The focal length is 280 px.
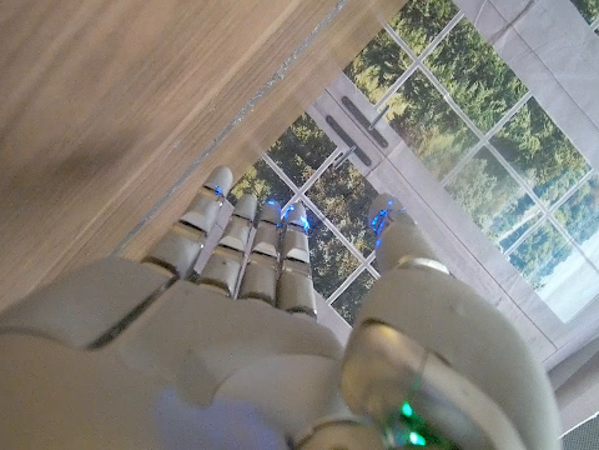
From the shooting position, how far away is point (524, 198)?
1.920ft

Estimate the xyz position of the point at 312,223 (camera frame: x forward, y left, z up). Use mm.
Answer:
(598, -28, 3)

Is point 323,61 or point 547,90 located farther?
point 547,90

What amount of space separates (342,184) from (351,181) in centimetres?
1.9

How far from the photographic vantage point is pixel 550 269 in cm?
59.8

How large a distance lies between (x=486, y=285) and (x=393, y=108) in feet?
1.329

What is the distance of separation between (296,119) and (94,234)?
414 mm

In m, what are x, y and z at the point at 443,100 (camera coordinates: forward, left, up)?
(0.572, -0.291, 0.231)

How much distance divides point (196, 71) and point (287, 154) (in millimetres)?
392

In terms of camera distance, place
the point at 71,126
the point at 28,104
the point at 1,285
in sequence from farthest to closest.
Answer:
the point at 1,285
the point at 71,126
the point at 28,104

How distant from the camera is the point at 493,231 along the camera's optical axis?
594 mm

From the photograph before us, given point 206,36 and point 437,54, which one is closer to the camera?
point 206,36

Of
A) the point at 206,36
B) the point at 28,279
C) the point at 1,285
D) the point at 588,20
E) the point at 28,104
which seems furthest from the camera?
the point at 588,20

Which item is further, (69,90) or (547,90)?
(547,90)

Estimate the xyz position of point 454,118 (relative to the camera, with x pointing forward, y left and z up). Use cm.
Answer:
(57.4, -31.6, 20.0)

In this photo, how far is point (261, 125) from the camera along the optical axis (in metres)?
0.412

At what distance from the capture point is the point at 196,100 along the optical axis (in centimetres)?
22.3

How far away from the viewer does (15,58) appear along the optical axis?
0.344ft

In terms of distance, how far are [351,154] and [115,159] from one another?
461 mm

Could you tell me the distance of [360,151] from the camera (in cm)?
58.2

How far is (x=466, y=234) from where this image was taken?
1.956 ft

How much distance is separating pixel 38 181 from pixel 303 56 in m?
0.287

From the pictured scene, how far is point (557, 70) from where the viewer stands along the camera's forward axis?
0.561 m
